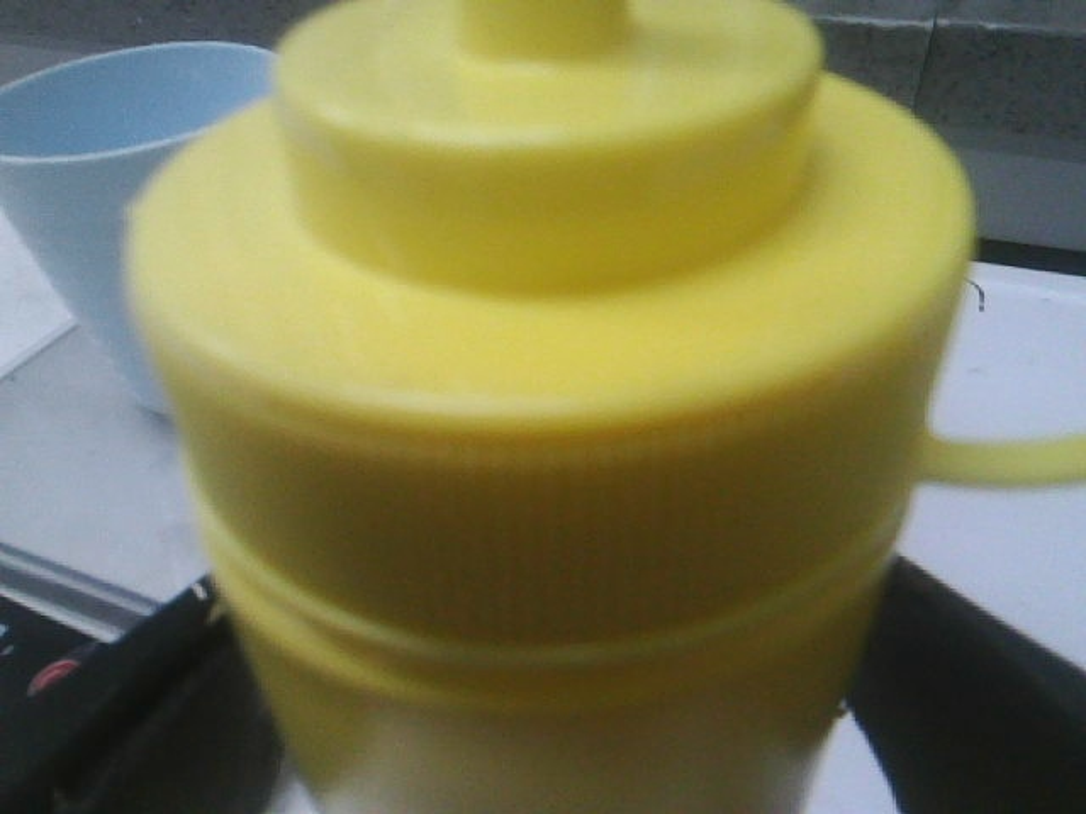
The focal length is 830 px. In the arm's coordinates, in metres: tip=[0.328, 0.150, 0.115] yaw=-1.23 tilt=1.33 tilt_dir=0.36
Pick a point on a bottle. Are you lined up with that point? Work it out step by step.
Bottle: pixel (545, 317)
Spot straight below the gripper: (554, 614)
Error right in the image: about 0.006 m
Error up in the image: about -0.007 m (measured in the arm's xy plane; from this camera angle, the point appears above the landing spot)
Image right, in the arm's axes = (cos(yaw), sin(yaw)) = (cos(-1.23), sin(-1.23)) = (0.334, -0.942)
Image up, in the arm's axes = (-sin(yaw), cos(yaw)) = (0.942, 0.334)
Move = error right * image right + error up * image up = 0.006 * (0.334, -0.942) + (-0.007) * (0.942, 0.334) = (-0.005, -0.008) m
Goal = tip + move = (0.328, 0.150) + (-0.005, -0.008) = (0.323, 0.142) m
Distance to move = sqrt((-0.005)^2 + (-0.008)^2) = 0.009 m
Lined up (within 0.02 m)? 0.009 < 0.02, so yes
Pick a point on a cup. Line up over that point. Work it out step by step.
Cup: pixel (89, 126)
Spot straight below the gripper: (554, 614)
Error right in the image: about -0.119 m
Error up in the image: about 0.153 m
Image right, in the arm's axes = (cos(yaw), sin(yaw)) = (cos(-1.23), sin(-1.23)) = (0.334, -0.942)
Image up, in the arm's axes = (-sin(yaw), cos(yaw)) = (0.942, 0.334)
Move = error right * image right + error up * image up = -0.119 * (0.334, -0.942) + 0.153 * (0.942, 0.334) = (0.104, 0.163) m
Goal = tip + move = (0.328, 0.150) + (0.104, 0.163) = (0.432, 0.313) m
Distance to move = sqrt(0.104^2 + 0.163^2) = 0.193 m
Lined up before the move (within 0.02 m)? 0.193 >= 0.02, so no
